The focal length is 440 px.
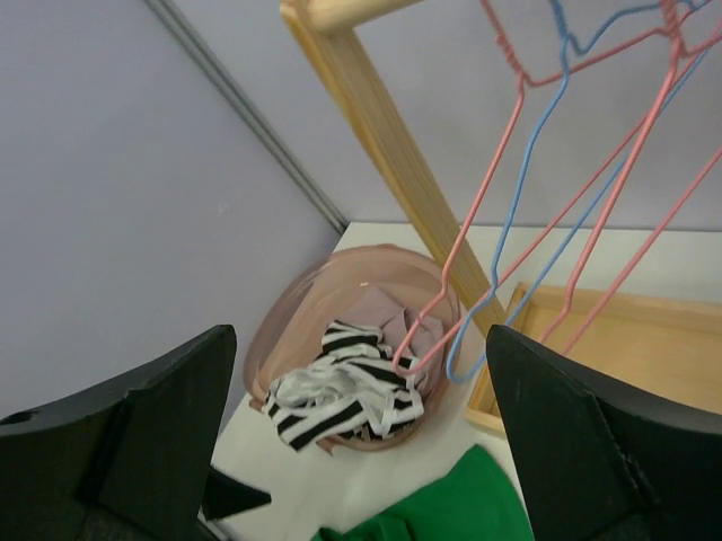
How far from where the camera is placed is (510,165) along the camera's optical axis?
2.400ft

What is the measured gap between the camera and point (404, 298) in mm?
854

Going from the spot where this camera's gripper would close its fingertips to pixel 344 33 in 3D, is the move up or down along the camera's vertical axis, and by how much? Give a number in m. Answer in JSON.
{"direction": "up", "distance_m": 0.208}

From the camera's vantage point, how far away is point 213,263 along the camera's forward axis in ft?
3.012

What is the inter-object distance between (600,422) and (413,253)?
70.8cm

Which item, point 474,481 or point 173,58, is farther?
point 173,58

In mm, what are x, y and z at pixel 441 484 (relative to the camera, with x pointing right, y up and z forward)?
(108, -297, 625)

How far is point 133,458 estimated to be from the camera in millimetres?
83

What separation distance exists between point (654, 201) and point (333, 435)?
59.4cm

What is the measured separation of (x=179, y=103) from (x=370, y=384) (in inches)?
24.77

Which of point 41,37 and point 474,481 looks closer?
point 474,481

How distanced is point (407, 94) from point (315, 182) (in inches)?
16.32

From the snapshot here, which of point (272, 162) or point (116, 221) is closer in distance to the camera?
point (116, 221)

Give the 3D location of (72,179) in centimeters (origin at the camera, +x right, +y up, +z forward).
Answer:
(-47.6, 15.6, 71.1)

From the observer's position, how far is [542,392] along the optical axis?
0.104 m

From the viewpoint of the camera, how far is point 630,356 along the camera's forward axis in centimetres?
60.3

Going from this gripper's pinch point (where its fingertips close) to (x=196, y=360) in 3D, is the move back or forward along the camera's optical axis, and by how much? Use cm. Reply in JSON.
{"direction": "back", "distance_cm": 3.5}

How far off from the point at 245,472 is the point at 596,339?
656 mm

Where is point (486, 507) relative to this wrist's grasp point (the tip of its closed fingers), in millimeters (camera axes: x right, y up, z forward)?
(162, -288, 430)

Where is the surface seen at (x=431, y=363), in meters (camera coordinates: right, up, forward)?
(0.102, -0.137, 0.686)

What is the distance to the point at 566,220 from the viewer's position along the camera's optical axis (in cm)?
78.2

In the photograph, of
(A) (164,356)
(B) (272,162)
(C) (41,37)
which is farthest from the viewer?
(B) (272,162)

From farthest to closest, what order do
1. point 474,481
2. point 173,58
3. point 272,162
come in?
1. point 272,162
2. point 173,58
3. point 474,481

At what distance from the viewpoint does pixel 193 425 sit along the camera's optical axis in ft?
0.365

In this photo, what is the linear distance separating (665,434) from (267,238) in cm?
99.7

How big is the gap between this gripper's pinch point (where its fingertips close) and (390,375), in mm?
562

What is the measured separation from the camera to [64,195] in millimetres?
705
